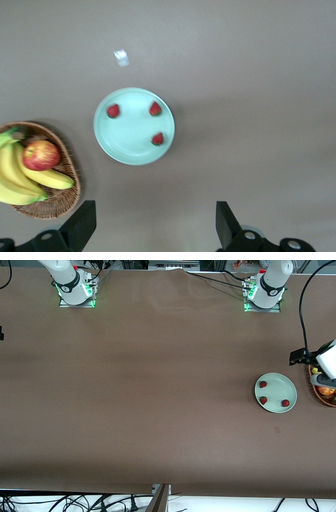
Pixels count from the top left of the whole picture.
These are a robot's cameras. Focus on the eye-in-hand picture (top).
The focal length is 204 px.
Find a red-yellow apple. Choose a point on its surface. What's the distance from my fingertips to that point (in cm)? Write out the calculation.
Where the fingertips would meet: pixel (156, 205), depth ≈ 16.4 cm
Red-yellow apple: pixel (41, 155), depth ≈ 47.8 cm
Forward = object depth - fingertip depth = 47.8 - 16.4 = 31.4 cm
Right of the fingertips ≈ -29.4 cm
Down from the fingertips ≈ 0.3 cm
Total distance = √(forward² + right² + down²) = √(31.4² + (-29.4)² + 0.3²) = 43.0 cm
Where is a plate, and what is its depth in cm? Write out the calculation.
Position in the image: (131, 139)
Edge pixels: (93, 126), (175, 126)
Size in pixels = 175 - 93 = 82 px
True size ≈ 20.3 cm
Distance = focal length × true size / size in pixels = 204 × 20.3 / 82 = 50.5 cm
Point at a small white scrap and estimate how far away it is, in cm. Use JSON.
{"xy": [121, 58], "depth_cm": 48.4}
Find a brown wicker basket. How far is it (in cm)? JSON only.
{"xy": [58, 202], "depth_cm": 57.1}
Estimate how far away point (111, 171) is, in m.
0.56
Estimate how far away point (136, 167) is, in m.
0.56
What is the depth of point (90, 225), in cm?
14.1
